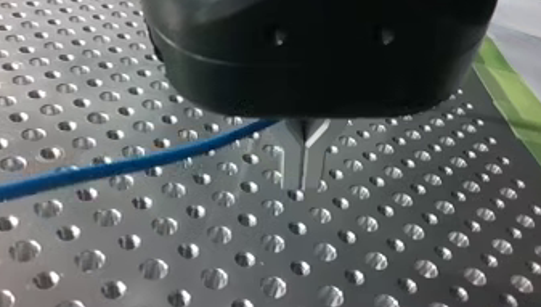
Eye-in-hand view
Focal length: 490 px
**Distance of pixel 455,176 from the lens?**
The camera is 245 mm from pixel 455,176.

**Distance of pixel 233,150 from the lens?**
The camera is 221 mm from pixel 233,150.

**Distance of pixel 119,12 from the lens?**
The camera is 318 mm from pixel 119,12.

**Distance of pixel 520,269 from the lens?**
The camera is 199 mm from pixel 520,269.

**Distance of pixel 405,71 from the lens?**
The camera is 84 mm from pixel 405,71.

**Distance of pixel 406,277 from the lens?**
The camera is 181 mm from pixel 406,277.

